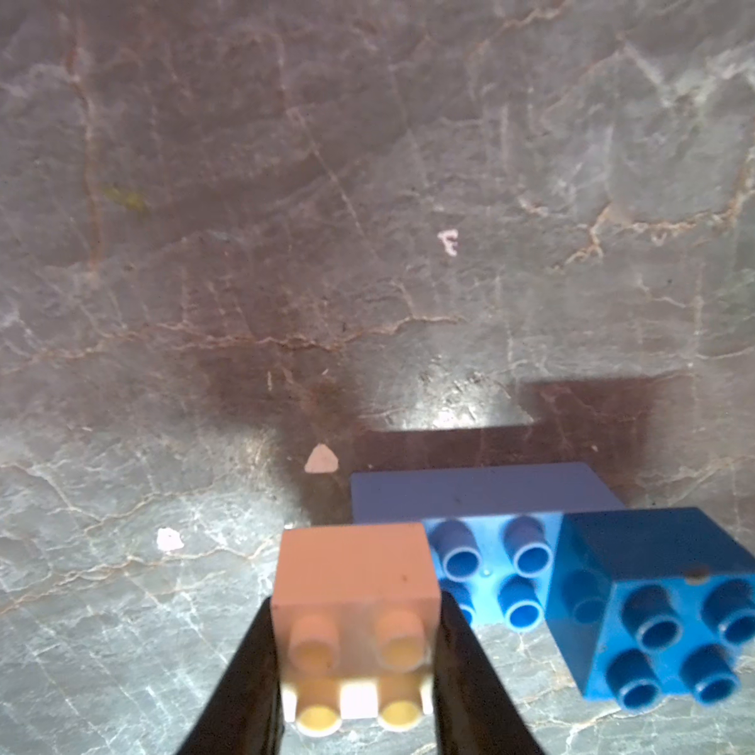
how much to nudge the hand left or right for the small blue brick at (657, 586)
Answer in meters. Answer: right 0.057 m
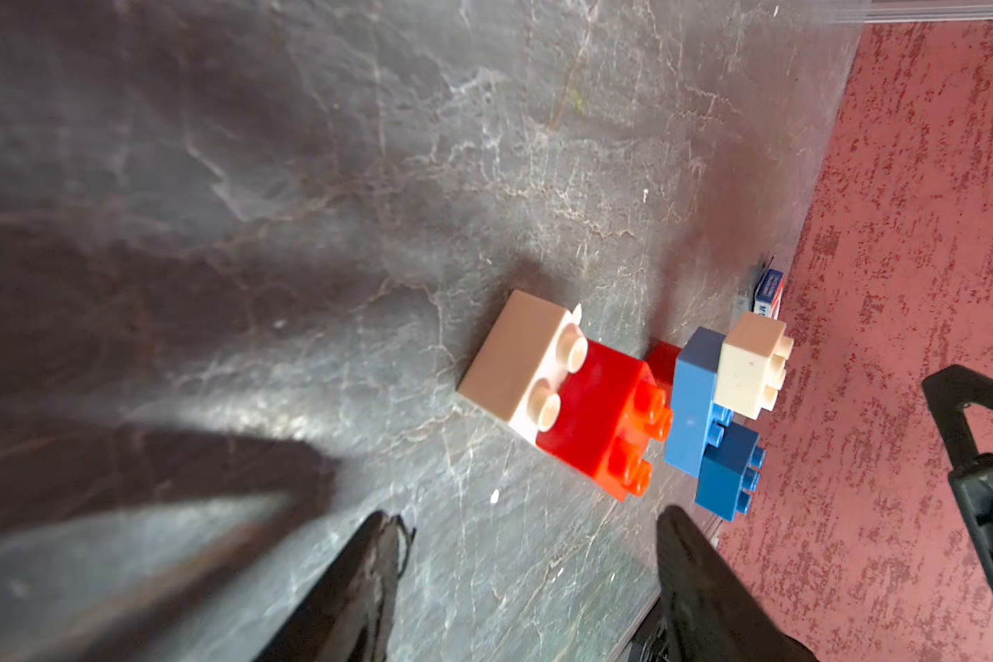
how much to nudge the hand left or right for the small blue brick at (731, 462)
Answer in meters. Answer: right 0.100 m
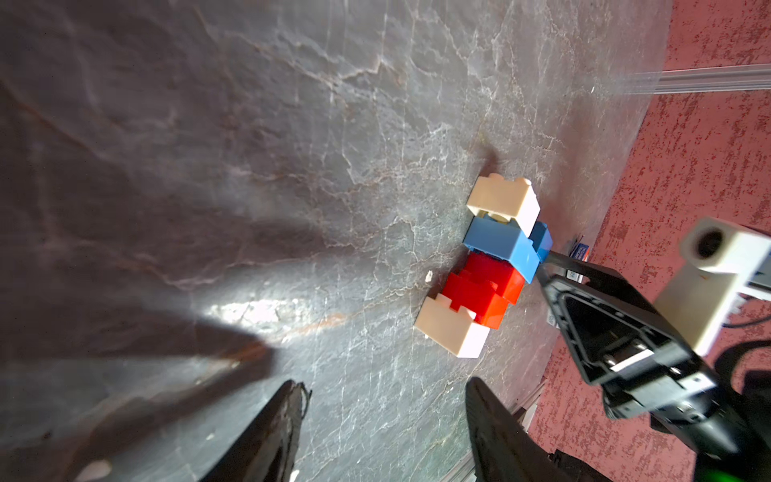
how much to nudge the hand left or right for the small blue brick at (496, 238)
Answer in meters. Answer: right 0.069 m
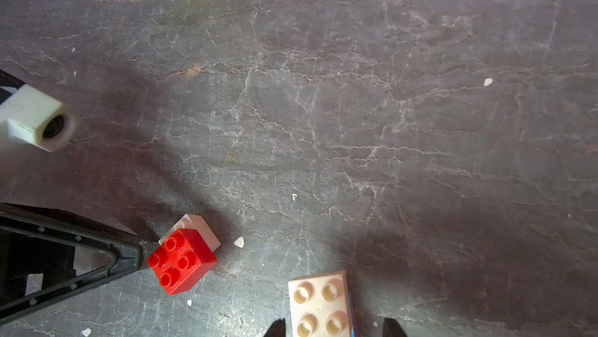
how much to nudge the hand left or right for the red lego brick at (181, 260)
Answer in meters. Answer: left 0.106 m
